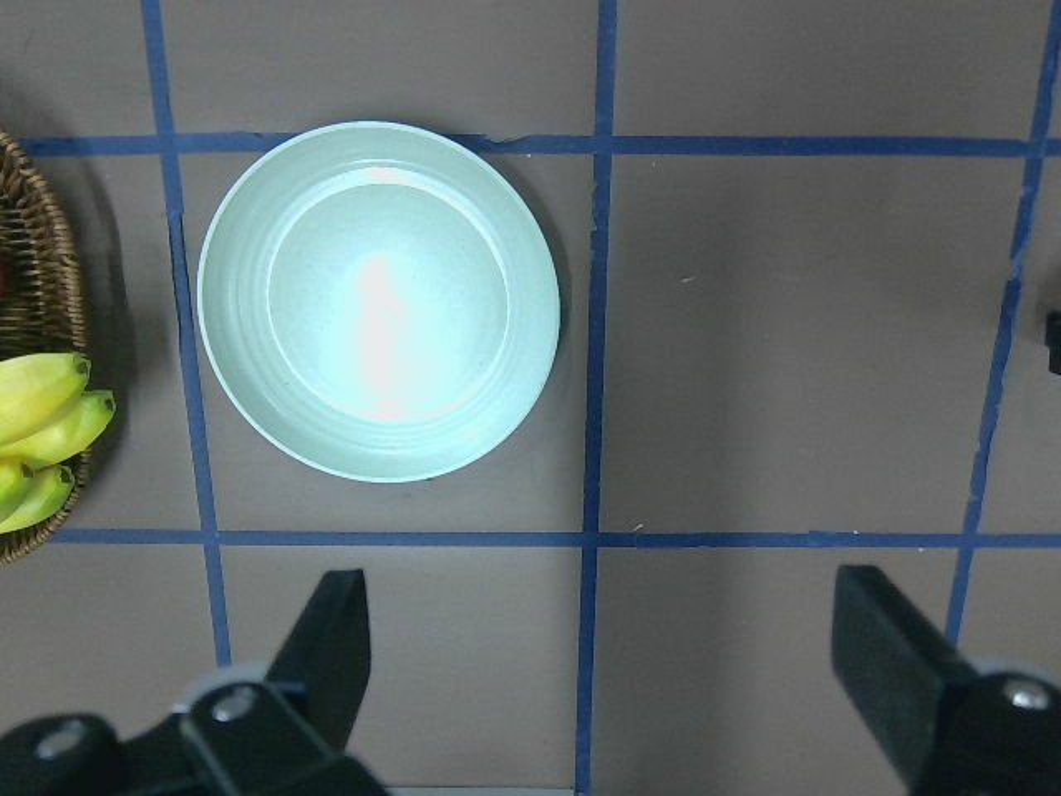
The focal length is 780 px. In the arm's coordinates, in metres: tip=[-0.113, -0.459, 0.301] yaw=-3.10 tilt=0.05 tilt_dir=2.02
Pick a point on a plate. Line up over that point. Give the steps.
Plate: pixel (382, 299)
Going straight down, the gripper lands at: (564, 332)
Offset right in the image ≈ -0.104 m
Offset up in the image ≈ 0.022 m
Image right, in the arm's axes = (cos(yaw), sin(yaw)) = (cos(-3.10), sin(-3.10)) = (-0.999, -0.042)
Image up, in the arm's axes = (-sin(yaw), cos(yaw)) = (0.042, -0.999)
Move = offset right × image right + offset up × image up = -0.104 × (-0.999, -0.042) + 0.022 × (0.042, -0.999) = (0.105, -0.018) m
New position = tip + move = (-0.113, -0.459) + (0.105, -0.018) = (-0.008, -0.477) m
Distance to move = √(0.105² + (-0.018)²) = 0.107 m
Lined up before the move (within 0.02 m)? 0.107 ≥ 0.02, so no
